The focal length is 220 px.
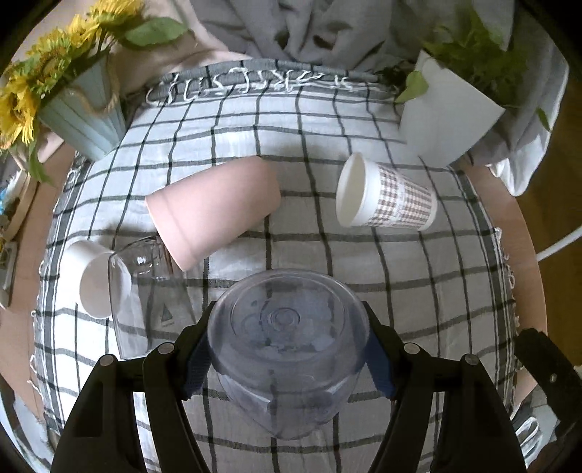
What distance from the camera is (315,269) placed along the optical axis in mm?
208

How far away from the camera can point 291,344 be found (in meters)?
0.076

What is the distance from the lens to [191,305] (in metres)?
0.189

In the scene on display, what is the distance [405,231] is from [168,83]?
452mm

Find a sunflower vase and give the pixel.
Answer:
(80,109)

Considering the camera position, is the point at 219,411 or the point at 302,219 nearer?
the point at 219,411

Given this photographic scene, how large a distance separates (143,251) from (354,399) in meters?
0.222

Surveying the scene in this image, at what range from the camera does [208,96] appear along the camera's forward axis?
31.1 cm

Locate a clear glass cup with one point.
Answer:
(146,287)

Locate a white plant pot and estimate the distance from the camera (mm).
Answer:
[447, 120], 197 mm

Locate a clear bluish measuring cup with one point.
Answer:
[287, 342]

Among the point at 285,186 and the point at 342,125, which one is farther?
the point at 342,125

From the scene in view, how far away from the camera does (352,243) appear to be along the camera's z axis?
0.221 m

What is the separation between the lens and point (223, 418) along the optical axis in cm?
15.0

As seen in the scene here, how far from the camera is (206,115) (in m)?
0.291

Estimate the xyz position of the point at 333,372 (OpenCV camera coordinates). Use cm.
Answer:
(1.6, 4.5, 7.0)

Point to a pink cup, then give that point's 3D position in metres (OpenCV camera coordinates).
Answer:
(215, 207), at (-0.056, -0.030, 0.162)

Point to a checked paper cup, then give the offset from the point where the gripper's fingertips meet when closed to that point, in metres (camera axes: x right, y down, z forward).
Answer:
[386,204], offset (0.084, -0.072, 0.047)

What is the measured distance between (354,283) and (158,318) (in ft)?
0.630

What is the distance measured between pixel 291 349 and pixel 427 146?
13.07 inches

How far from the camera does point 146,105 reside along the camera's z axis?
298 millimetres

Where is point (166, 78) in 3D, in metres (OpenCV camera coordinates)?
(-0.223, -0.307, 0.274)
